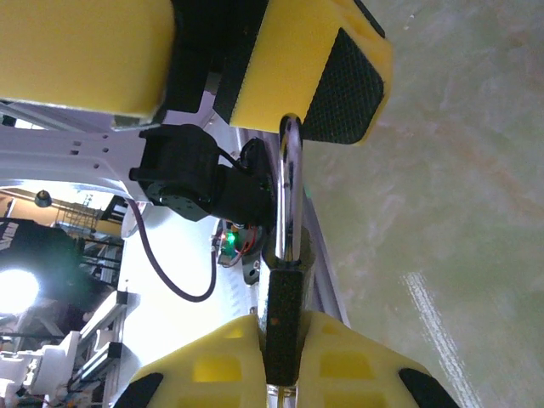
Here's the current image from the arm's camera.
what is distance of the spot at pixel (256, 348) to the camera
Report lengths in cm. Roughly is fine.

The depth is 7 centimeters.

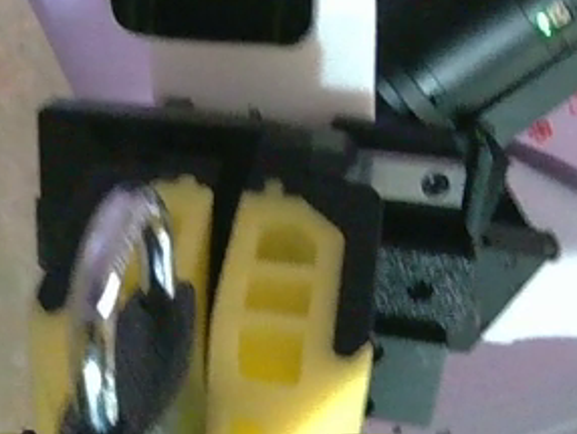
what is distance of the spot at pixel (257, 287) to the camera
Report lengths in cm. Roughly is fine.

The depth is 13 centimeters.

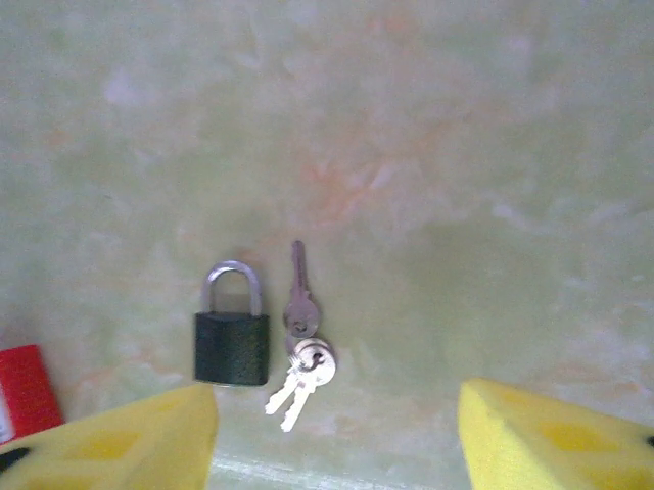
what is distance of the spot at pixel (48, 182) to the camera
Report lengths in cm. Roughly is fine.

The depth is 20 centimeters.

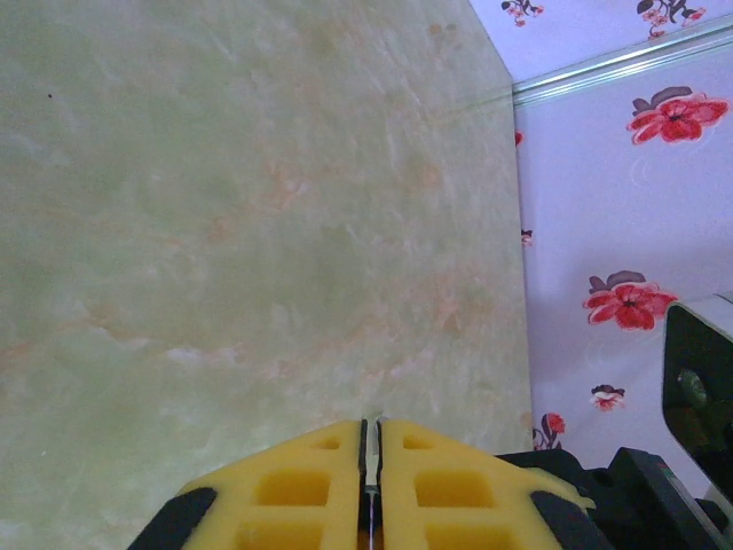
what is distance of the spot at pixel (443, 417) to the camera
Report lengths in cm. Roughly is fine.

The depth is 39 centimeters.

